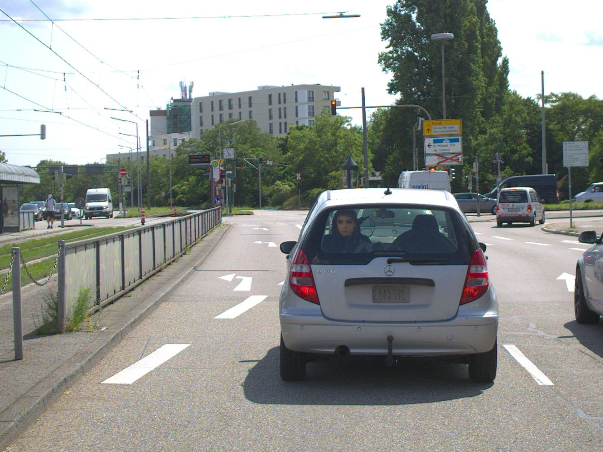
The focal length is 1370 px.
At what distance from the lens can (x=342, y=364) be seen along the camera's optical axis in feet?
34.7

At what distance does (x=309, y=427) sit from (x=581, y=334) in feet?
22.4

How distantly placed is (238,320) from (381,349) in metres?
6.68

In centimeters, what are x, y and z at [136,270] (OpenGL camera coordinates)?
(-232, -63, -1923)

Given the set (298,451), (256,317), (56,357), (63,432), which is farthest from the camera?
(256,317)

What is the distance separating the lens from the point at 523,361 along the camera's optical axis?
12732mm

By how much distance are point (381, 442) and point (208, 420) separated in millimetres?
1378

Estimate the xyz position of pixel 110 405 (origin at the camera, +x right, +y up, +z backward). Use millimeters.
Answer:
(-1403, -1306, -10043)

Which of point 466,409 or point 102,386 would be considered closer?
point 466,409

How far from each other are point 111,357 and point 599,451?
5.47m

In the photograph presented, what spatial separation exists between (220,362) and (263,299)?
731cm

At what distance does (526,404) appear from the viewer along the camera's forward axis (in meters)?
10.1

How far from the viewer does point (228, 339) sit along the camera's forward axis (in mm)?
14564

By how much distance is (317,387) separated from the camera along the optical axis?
431 inches

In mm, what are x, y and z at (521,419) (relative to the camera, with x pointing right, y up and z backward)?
(1503, -1313, -9381)

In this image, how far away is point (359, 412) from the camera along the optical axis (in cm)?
972

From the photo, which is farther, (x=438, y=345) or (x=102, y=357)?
(x=102, y=357)

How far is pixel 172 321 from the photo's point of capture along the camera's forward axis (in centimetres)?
1661

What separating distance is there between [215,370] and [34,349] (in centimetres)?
171

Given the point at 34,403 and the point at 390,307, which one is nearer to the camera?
the point at 34,403

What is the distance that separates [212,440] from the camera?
861 centimetres

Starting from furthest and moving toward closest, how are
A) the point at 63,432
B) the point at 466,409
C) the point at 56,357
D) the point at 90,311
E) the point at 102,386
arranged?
the point at 90,311
the point at 56,357
the point at 102,386
the point at 466,409
the point at 63,432

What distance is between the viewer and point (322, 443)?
8.46m
